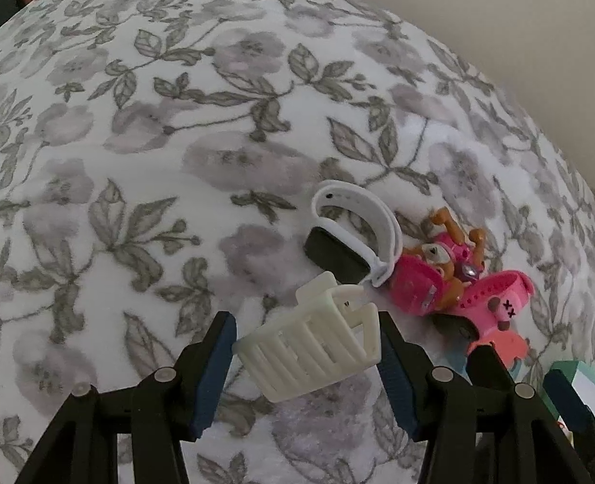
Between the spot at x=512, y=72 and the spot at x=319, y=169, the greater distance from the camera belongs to the spot at x=512, y=72.
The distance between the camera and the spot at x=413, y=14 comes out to 27.2 centimetres.
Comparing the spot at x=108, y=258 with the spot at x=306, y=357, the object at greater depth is the spot at x=108, y=258.
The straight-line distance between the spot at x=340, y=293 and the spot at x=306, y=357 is 2.6 centimetres.
